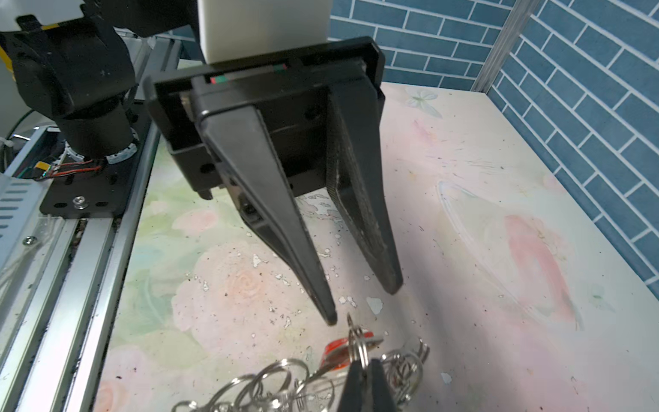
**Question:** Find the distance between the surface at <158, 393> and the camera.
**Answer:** About 10.0 in

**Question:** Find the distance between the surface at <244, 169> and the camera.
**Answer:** About 4.0 in

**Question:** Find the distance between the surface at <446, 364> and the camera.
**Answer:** About 11.6 in

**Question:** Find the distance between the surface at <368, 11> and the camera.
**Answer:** About 23.9 in

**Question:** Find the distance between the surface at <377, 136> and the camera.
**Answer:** About 4.5 in

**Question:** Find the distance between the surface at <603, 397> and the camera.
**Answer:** About 11.5 in

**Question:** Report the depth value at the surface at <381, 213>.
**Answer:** About 4.4 in

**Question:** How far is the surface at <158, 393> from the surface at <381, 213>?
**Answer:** About 10.1 in

